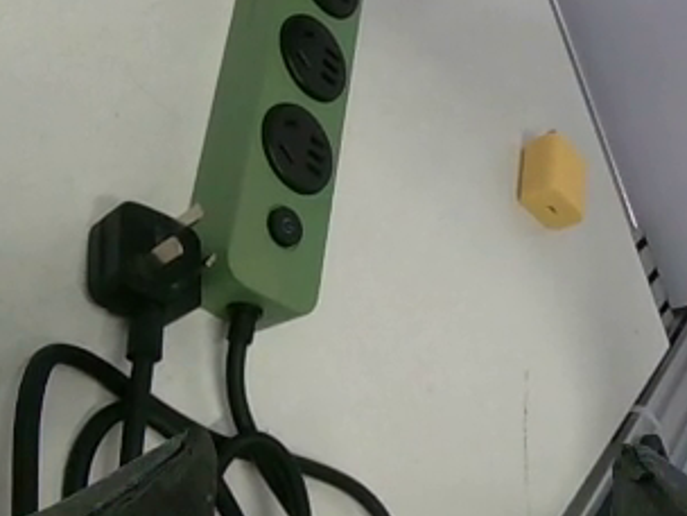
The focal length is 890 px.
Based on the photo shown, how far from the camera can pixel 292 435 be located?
35.7 cm

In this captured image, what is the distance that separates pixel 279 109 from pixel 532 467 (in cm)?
25.4

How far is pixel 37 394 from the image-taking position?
0.268 meters

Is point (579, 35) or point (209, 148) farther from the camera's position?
point (579, 35)

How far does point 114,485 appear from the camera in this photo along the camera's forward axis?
0.118m

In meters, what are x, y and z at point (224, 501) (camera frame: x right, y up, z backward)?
(-0.040, -0.083, -0.302)

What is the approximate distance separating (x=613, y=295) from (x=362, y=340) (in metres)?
0.282

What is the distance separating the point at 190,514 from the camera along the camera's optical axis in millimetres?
138

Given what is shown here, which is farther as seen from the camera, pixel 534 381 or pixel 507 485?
pixel 534 381

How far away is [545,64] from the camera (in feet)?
2.012

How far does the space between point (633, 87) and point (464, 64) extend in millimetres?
244

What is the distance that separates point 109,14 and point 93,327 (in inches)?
4.61

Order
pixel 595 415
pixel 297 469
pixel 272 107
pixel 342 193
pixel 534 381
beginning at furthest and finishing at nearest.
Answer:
1. pixel 595 415
2. pixel 534 381
3. pixel 342 193
4. pixel 272 107
5. pixel 297 469

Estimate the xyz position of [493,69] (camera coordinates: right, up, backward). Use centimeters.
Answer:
(9.4, 11.6, -55.7)

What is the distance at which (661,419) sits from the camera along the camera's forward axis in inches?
24.59

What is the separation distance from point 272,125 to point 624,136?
46.2 centimetres

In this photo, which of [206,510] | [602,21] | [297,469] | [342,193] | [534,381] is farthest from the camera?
[602,21]

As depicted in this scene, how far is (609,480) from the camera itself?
54.7cm

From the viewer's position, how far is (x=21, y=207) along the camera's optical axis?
296mm

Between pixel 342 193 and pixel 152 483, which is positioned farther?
pixel 342 193

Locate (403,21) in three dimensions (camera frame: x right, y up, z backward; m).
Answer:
(0.033, 0.126, -0.490)

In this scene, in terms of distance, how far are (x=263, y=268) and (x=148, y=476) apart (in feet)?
0.678

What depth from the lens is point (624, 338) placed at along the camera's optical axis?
615mm
